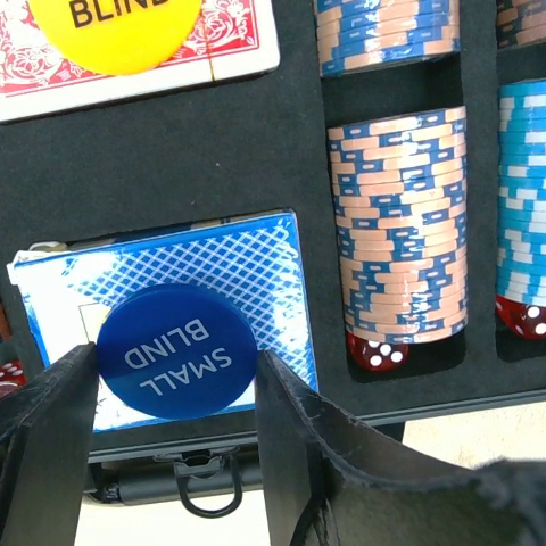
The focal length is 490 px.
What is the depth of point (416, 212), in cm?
13.9
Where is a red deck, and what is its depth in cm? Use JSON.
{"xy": [9, 58], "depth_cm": 14.1}
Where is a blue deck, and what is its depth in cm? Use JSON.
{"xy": [190, 256], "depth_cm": 15.3}
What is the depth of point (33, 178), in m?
0.155
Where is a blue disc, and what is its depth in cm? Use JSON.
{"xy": [176, 350], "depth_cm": 14.6}
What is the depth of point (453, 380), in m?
0.174
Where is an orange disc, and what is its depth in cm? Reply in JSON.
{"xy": [112, 29], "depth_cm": 13.5}
